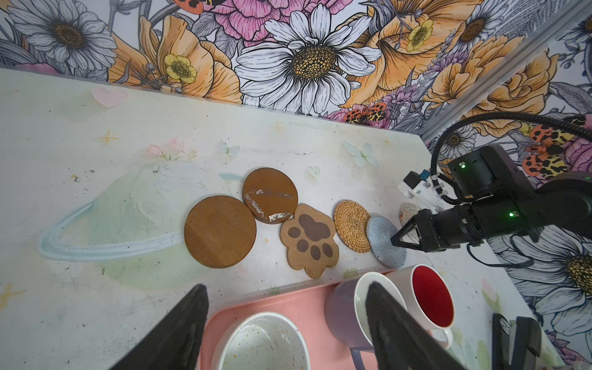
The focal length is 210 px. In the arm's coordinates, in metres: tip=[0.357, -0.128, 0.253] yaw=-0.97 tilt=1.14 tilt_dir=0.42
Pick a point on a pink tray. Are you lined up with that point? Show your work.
Pink tray: pixel (281, 301)
Spot straight below the gripper: (229, 325)
Gap right in the picture ~ 0.082 m
Gap up in the picture ~ 0.033 m
Picture right, in the arm's axes = (cos(yaw), sin(yaw)) = (cos(-0.97), sin(-0.97)) = (0.565, -0.825)
Picture up, in the arm's axes = (-sin(yaw), cos(yaw)) = (0.825, 0.565)
Move = gap right * picture right + gap up * picture up = 0.082 * (0.565, -0.825) + 0.033 * (0.825, 0.565) = (0.074, -0.049) m
Target = tip + move = (0.357, -0.128) + (0.074, -0.049) = (0.431, -0.177) m
Length of the move = sqrt(0.074**2 + (-0.049)**2) = 0.089 m
Lined up (within 0.02 m)? 0.089 >= 0.02, so no
